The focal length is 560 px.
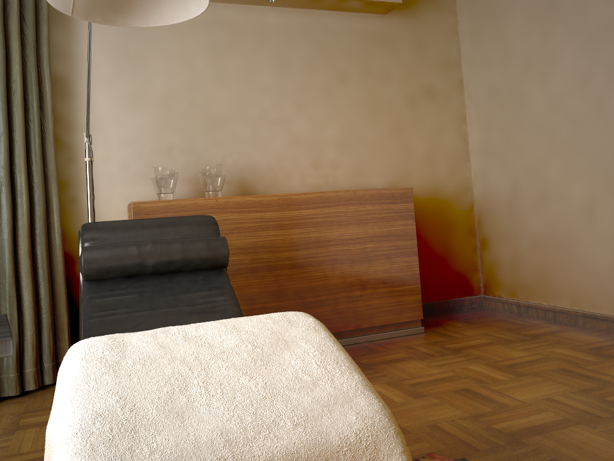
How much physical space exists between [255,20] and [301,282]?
173 cm

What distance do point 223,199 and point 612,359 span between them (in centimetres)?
206

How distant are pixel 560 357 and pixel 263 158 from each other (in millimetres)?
2024

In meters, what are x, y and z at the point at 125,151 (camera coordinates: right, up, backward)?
(-1.08, 0.47, -3.32)

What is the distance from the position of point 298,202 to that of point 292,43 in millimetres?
1180

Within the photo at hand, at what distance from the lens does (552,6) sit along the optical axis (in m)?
3.31

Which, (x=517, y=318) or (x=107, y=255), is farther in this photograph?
(x=517, y=318)

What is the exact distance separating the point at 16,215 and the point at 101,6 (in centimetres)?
146

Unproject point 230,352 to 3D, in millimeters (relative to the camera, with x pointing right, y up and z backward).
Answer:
(-167, -265, -1264)

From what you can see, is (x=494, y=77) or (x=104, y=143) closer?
(x=104, y=143)

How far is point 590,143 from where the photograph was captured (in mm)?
3174

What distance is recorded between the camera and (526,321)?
12.0 feet

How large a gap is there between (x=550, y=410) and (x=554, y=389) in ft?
0.80

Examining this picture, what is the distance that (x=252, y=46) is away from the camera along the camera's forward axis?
3.59 meters

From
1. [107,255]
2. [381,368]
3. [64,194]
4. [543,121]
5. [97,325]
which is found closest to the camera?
[97,325]

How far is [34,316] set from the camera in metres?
2.82

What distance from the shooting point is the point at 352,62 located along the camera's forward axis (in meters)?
3.85

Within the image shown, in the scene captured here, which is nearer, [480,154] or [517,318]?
[517,318]

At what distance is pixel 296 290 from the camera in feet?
10.6

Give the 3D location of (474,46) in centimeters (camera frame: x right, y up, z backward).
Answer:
(123, 134, -402)

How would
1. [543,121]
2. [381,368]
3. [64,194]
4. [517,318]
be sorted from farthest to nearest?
[517,318], [543,121], [64,194], [381,368]

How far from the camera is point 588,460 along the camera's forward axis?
5.59 ft

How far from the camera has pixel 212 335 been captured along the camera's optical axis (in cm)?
133
